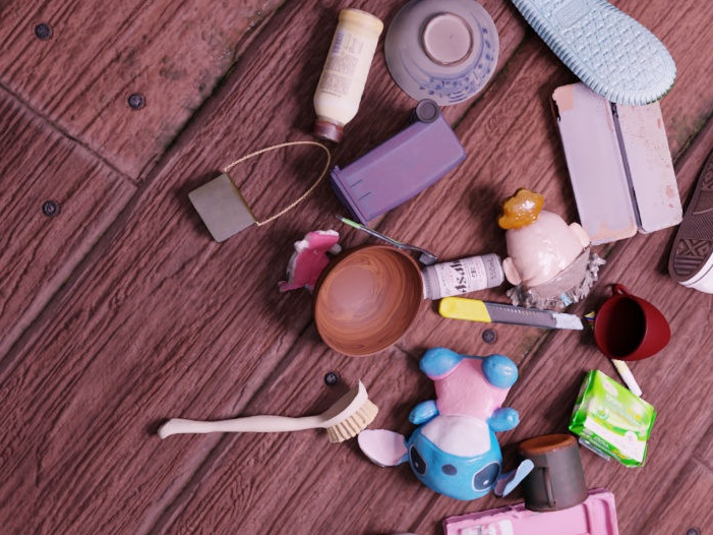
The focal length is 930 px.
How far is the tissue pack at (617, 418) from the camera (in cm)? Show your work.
Edge pixels: (574, 404), (650, 432)
Real size parallel to the image plane: about 10.7 cm
Apparent size = sqrt((650 - 574)^2 + (432 - 404)^2) = 81 px
Depth = focal length * real size / apparent size = 930 * 10.7 / 81 = 122.9 cm
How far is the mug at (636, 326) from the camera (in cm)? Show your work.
Edge pixels: (598, 307), (663, 349)
Real size parallel to the image plane: about 10.2 cm
Apparent size = sqrt((663 - 598)^2 + (349 - 307)^2) = 77 px
Depth = focal length * real size / apparent size = 930 * 10.2 / 77 = 123.2 cm
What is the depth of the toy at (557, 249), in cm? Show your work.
Edge pixels: (540, 193), (540, 309)
Real size parallel to the image plane: about 14.9 cm
Apparent size = 309 - 193 = 116 px
Depth = focal length * real size / apparent size = 930 * 14.9 / 116 = 119.5 cm
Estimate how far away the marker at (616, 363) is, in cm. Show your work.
Edge pixels: (589, 313), (638, 396)
Real size parallel to the image plane: about 13.0 cm
Apparent size = sqrt((638 - 589)^2 + (396 - 313)^2) = 96 px
Depth = focal length * real size / apparent size = 930 * 13.0 / 96 = 125.9 cm
